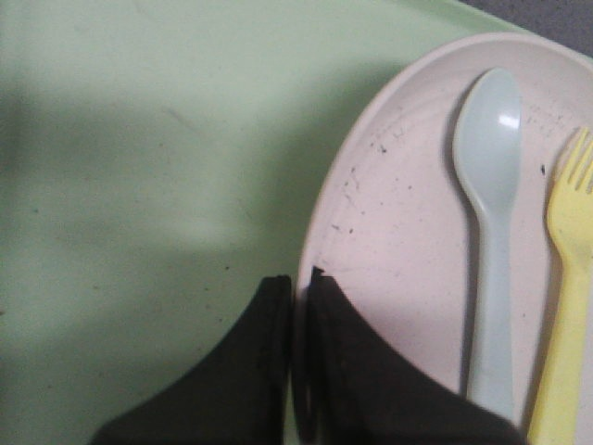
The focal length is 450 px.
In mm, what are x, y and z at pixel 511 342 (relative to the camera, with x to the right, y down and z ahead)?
(81, 53, 174)

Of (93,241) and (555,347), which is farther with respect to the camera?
(555,347)

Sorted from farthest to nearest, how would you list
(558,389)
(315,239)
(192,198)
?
(558,389), (192,198), (315,239)

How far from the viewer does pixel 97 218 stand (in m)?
0.135

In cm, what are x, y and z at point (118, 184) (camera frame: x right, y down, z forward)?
(-5.5, -0.5, 14.0)

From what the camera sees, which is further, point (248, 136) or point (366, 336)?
point (248, 136)

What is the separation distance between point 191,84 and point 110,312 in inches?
3.14

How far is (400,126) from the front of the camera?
0.154 meters

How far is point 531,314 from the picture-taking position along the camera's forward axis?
18.0 cm

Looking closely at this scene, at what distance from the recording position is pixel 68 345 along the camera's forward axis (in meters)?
0.124

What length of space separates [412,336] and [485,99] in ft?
0.294

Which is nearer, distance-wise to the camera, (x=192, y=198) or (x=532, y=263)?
(x=192, y=198)

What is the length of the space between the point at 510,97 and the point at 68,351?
170mm

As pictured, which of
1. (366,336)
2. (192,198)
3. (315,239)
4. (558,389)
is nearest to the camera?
(366,336)

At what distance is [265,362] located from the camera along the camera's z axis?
75 millimetres

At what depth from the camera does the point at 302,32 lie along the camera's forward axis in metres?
0.190

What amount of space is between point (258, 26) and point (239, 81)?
0.027m

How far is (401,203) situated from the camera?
155 millimetres

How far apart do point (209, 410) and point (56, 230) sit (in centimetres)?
9.1

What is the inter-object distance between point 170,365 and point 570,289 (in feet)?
0.507

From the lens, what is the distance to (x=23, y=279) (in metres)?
0.122

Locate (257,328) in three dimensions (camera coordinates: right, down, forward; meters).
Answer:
(-0.008, 0.025, 0.088)

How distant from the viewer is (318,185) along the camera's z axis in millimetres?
178
